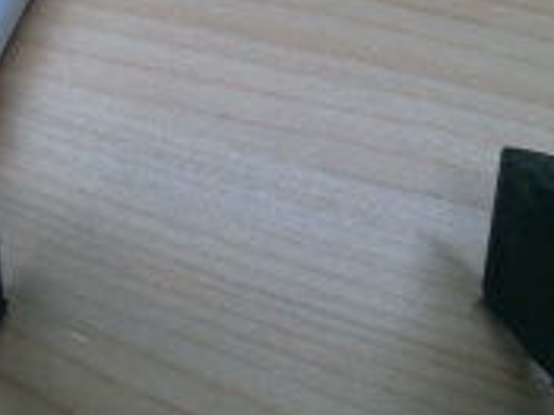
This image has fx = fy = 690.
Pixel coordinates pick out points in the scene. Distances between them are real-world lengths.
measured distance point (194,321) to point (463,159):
5.4 centimeters
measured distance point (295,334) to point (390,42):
5.9 centimeters
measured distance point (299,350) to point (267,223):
2.0 centimeters
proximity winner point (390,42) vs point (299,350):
Point (299,350)
